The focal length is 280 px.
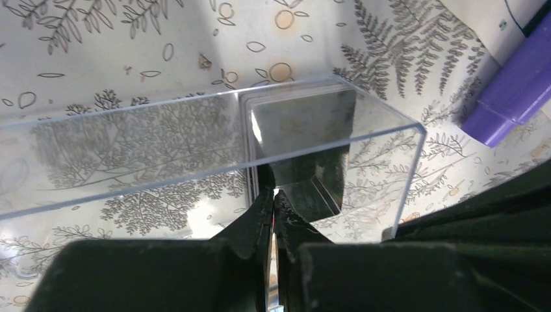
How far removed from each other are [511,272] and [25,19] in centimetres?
19.4

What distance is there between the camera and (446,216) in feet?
0.387

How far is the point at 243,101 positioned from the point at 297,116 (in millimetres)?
29

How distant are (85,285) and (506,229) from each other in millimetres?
117

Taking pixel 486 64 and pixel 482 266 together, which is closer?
pixel 482 266

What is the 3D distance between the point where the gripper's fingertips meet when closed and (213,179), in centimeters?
3.7

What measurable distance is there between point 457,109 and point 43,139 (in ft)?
0.788

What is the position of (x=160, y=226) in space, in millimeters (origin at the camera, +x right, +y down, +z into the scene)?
(-70, 41, 167)

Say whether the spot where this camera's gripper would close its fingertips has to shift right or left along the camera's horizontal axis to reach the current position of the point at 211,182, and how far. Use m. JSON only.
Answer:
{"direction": "left", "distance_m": 0.036}

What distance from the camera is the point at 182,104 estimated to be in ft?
0.433

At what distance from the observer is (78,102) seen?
0.118m

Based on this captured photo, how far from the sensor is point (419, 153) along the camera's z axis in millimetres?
201

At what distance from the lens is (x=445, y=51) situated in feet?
0.532

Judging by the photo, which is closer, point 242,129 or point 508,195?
point 508,195

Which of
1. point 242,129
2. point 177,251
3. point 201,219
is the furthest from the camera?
point 201,219

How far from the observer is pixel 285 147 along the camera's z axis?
144mm

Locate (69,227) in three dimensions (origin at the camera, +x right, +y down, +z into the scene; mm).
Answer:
(-111, 37, 149)

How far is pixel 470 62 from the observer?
0.565 feet

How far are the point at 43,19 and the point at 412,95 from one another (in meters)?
0.184

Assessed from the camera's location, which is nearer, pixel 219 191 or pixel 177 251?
pixel 177 251

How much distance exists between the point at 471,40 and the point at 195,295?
0.660 ft

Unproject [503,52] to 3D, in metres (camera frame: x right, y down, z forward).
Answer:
(0.142, -0.067, 0.174)

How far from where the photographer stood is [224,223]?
0.602 feet

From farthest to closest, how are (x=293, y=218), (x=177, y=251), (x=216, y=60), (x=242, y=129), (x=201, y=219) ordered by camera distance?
1. (x=201, y=219)
2. (x=242, y=129)
3. (x=216, y=60)
4. (x=293, y=218)
5. (x=177, y=251)

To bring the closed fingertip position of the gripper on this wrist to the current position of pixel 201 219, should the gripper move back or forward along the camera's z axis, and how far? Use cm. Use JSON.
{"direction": "forward", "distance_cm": 2.6}

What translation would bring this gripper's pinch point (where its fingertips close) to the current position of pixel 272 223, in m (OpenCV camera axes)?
(0.001, 0.006, -0.043)

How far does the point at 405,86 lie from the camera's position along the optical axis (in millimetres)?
167
